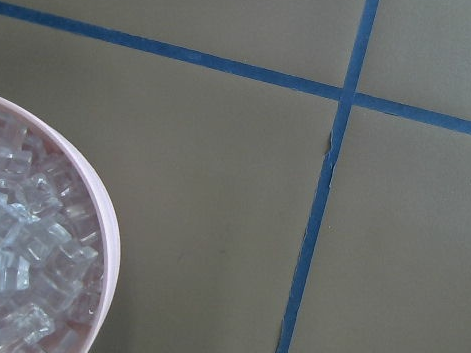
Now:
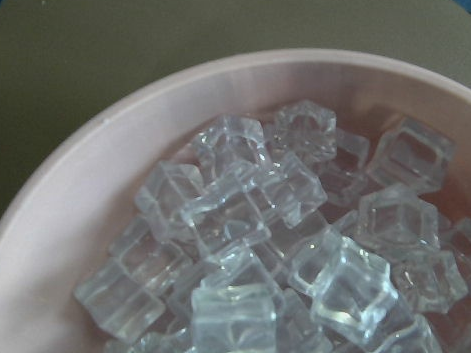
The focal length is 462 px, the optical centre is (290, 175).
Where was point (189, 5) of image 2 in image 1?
out of view
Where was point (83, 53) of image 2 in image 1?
out of view
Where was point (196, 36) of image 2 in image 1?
out of view
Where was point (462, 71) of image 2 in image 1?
[80, 69]
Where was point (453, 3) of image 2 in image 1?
[59, 31]
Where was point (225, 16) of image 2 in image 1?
out of view
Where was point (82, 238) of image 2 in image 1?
out of view
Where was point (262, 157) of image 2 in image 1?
out of view
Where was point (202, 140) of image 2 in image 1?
out of view
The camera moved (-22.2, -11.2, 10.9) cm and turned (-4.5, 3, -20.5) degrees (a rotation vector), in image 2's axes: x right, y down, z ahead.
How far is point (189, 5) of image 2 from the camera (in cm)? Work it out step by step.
In image 1: out of view, so can't triangulate
Depth ~ 22.1 cm
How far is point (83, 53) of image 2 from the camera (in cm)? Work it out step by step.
In image 1: out of view, so can't triangulate
Depth ~ 22.0 cm
